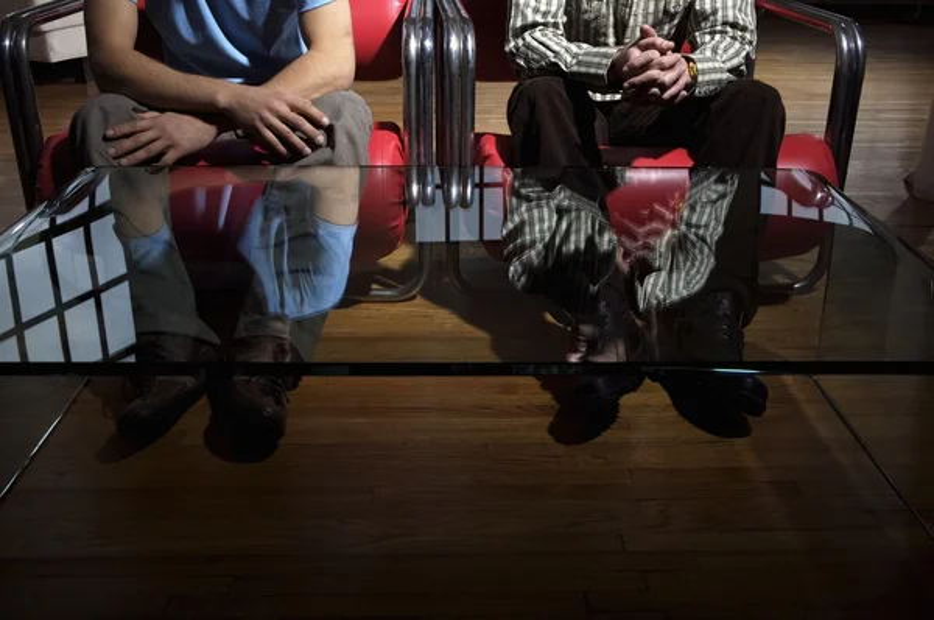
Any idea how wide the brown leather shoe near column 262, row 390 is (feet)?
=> About 0.3 feet
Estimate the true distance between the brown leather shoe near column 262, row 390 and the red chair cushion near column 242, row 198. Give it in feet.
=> About 0.9 feet
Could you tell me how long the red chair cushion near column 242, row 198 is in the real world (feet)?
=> About 1.7 feet
